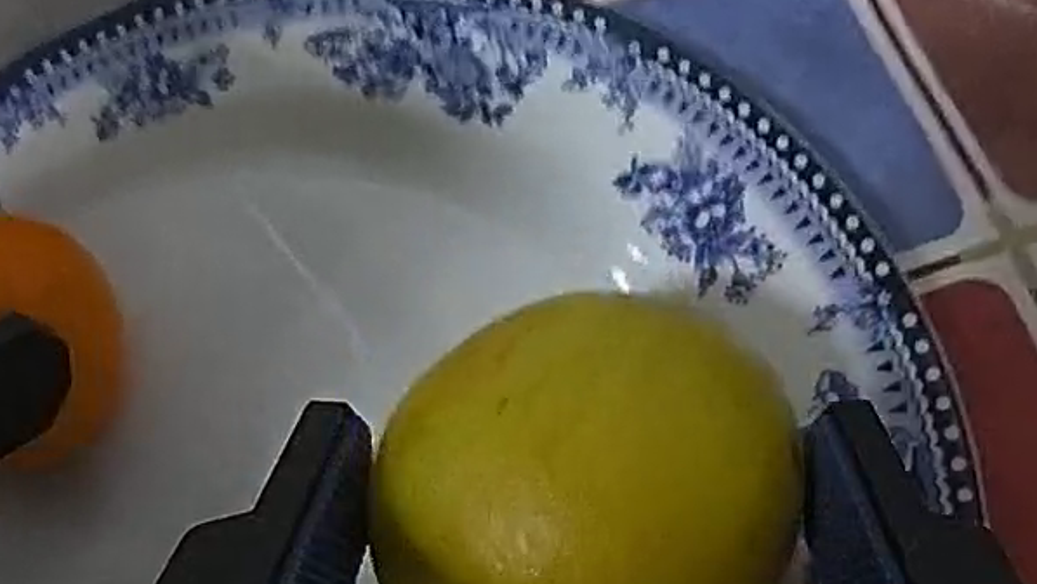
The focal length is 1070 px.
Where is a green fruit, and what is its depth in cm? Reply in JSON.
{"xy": [586, 499], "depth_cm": 10.0}
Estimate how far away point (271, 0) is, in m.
0.198
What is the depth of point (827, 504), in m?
0.102
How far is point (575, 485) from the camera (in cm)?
10.0
